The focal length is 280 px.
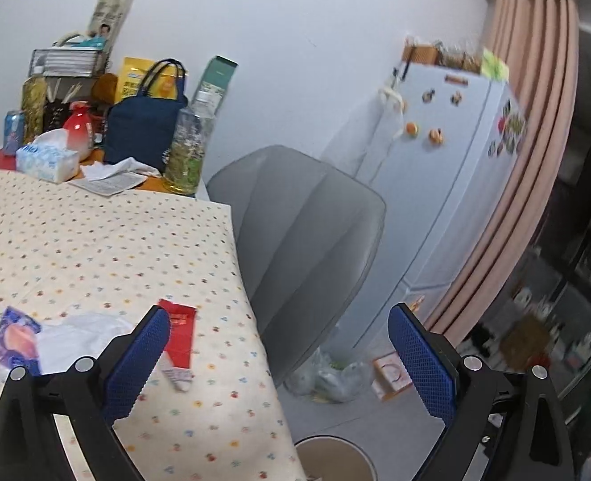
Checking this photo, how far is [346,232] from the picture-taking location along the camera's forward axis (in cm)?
58.2

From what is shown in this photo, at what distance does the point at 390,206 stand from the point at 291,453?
102.0cm

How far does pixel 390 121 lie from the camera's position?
1.05 meters

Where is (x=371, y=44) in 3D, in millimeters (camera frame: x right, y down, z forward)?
(349, -842, 941)

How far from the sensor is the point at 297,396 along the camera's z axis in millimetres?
1036

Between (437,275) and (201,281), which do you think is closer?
(201,281)

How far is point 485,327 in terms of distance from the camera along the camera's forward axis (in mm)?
2187

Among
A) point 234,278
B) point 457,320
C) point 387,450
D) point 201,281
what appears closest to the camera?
point 201,281

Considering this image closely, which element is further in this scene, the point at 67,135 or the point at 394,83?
the point at 394,83

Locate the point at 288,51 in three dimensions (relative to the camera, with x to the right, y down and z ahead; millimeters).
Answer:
(-16, -709, 858)

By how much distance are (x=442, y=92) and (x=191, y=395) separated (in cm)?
117.9

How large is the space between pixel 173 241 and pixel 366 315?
3.100 feet

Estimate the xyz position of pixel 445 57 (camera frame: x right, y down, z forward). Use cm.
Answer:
(64.8, -75.0, 83.0)

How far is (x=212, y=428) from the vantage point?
0.19 meters

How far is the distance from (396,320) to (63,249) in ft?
1.30

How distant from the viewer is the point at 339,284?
0.54 meters

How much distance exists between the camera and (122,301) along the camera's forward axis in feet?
0.88

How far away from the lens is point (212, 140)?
3.090 feet

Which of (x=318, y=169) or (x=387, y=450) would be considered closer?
(x=318, y=169)

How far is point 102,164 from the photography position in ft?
1.72

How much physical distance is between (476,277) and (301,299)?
3.288ft

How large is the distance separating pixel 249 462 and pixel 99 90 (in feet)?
3.24

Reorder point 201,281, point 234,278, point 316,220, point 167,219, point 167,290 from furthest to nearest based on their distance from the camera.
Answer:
point 316,220 > point 167,219 > point 234,278 > point 201,281 > point 167,290
